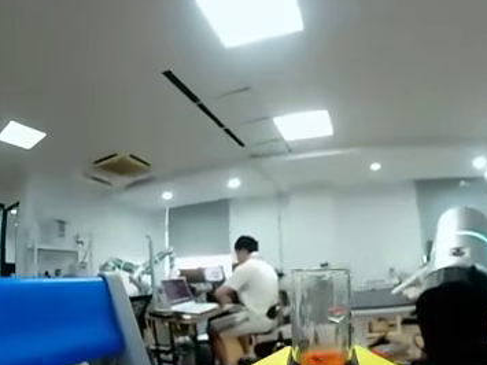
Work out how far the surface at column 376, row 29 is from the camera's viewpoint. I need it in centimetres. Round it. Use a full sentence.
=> Measured from the camera, the surface at column 376, row 29 is 179 centimetres away.
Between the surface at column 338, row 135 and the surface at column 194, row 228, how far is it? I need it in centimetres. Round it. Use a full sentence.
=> The vector from the surface at column 194, row 228 to the surface at column 338, row 135 has a length of 384 centimetres.
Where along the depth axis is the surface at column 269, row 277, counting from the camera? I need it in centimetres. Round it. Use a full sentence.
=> From where the picture was taken, the surface at column 269, row 277 is about 242 centimetres away.
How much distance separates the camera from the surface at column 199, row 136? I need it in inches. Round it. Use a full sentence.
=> Seen from the camera, the surface at column 199, row 136 lies at a depth of 140 inches.
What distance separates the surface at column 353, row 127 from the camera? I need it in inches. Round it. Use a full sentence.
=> The surface at column 353, row 127 appears at a camera distance of 131 inches.
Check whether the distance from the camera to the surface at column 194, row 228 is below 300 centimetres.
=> No
